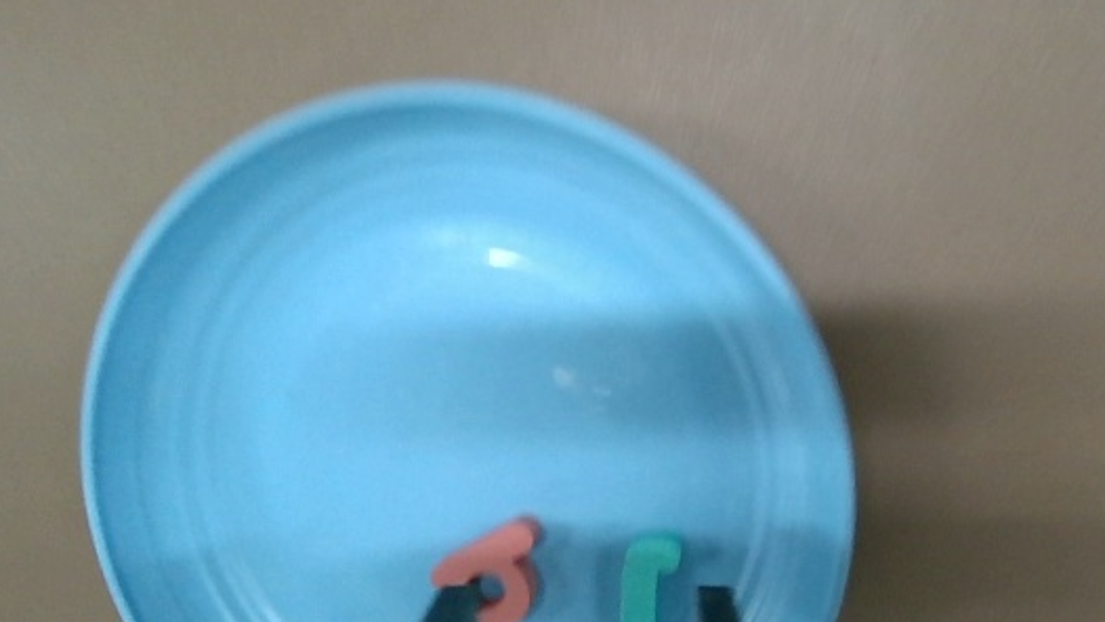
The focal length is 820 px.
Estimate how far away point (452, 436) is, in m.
0.214
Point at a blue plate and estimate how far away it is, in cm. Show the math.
Location: (440, 312)
Edge pixels: (114, 290), (839, 603)
Size in pixels = √((839 - 114)² + (603 - 290)²) = 790 px
Real size ≈ 19.4 cm
Depth = focal length × real size / size in pixels = 820 × 19.4 / 790 = 20.1 cm
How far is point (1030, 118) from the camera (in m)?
0.192
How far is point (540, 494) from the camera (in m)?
0.212
